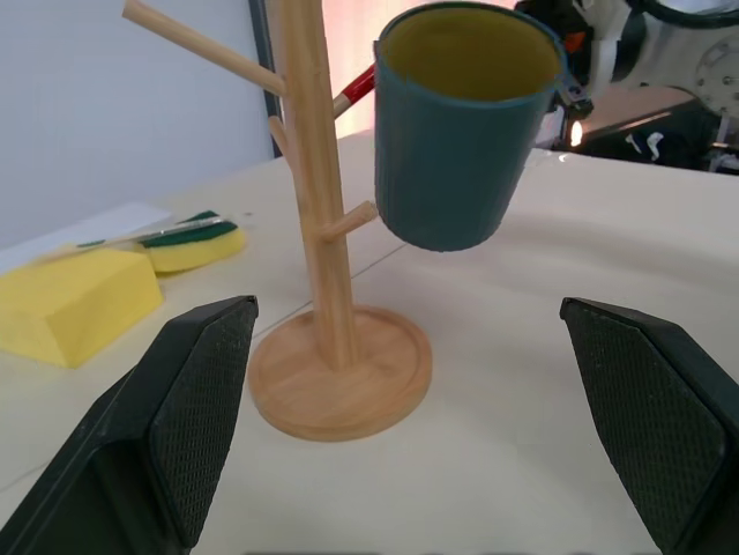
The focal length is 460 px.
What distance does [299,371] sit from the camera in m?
0.310

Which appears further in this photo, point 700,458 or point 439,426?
point 439,426

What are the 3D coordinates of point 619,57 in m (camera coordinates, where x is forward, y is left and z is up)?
(0.279, -0.155, 0.138)

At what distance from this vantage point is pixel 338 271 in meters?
0.276

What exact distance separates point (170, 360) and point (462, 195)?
0.572 feet

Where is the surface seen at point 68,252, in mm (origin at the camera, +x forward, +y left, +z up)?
(399, 267, 23)

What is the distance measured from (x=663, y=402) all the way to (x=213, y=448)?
0.072 m

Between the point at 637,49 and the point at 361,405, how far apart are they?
280mm

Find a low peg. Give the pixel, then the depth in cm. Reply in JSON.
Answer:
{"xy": [350, 217], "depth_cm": 22.7}

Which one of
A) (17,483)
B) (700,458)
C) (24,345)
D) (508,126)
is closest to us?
(700,458)

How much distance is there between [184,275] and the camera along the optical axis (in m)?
0.454

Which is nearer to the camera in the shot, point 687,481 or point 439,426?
point 687,481

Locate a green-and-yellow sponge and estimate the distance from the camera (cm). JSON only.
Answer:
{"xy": [198, 237], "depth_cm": 46.3}

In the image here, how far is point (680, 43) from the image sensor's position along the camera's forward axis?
27.5 centimetres

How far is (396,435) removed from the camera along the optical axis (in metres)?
0.271

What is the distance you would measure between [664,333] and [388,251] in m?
0.393

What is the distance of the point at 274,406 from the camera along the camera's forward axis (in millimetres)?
287

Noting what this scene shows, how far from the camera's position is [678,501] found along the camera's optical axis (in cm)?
6.4

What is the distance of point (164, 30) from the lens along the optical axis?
0.613ft
